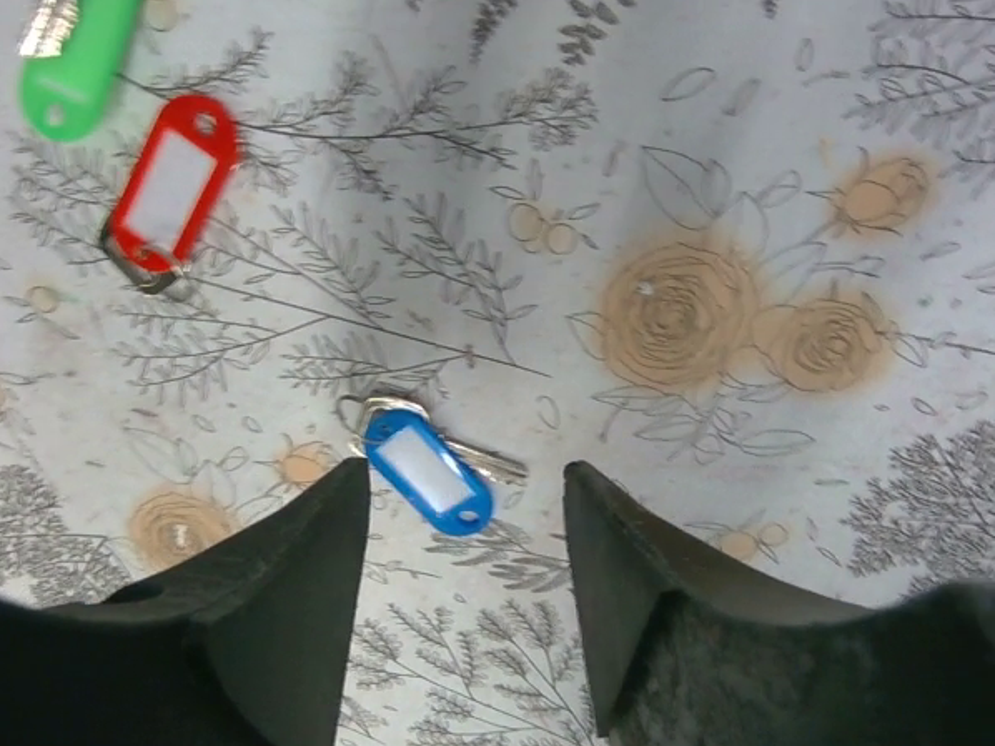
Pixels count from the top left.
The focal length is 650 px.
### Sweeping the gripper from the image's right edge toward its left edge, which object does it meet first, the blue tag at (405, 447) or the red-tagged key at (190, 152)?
the blue tag

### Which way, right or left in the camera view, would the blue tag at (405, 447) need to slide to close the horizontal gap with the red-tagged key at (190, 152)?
left

